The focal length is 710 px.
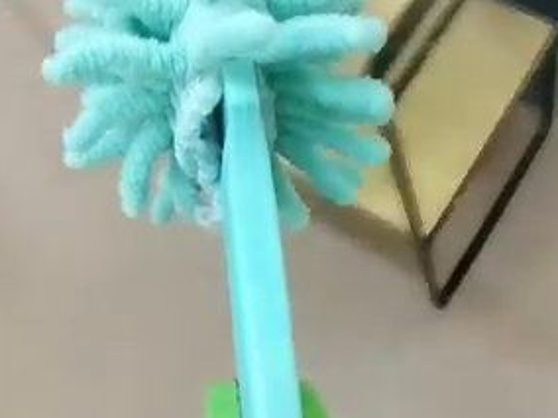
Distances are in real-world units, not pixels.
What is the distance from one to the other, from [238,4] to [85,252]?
0.623 m

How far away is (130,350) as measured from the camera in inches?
26.71

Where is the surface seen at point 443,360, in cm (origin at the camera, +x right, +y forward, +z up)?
(14.3, 58.9, -13.0)

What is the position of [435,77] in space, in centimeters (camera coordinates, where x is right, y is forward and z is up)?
(11.7, 51.3, 9.8)

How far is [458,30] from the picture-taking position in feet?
1.717

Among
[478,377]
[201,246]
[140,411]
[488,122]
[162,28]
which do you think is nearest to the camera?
[162,28]

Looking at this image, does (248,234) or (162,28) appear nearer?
(248,234)

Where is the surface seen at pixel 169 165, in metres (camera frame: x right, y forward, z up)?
(-0.028, 0.178, 0.011)

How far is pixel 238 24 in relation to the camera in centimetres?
14.8

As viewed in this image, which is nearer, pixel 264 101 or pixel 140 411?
pixel 264 101

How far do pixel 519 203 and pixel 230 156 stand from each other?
533mm

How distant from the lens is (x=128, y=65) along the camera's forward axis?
0.531 ft

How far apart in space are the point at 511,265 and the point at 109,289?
40.0 centimetres

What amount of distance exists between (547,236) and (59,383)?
0.498 m

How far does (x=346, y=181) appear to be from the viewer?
188 mm

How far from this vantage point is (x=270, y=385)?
123 mm

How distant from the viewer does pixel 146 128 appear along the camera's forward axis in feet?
0.577

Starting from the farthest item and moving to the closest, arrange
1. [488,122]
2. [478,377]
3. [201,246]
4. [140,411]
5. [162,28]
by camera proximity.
[201,246] → [140,411] → [478,377] → [488,122] → [162,28]

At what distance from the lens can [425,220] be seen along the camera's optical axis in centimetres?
47.2

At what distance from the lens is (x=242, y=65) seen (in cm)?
15.3

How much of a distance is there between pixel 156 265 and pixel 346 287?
0.199 meters

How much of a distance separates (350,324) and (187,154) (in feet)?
1.604

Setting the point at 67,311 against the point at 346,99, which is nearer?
the point at 346,99
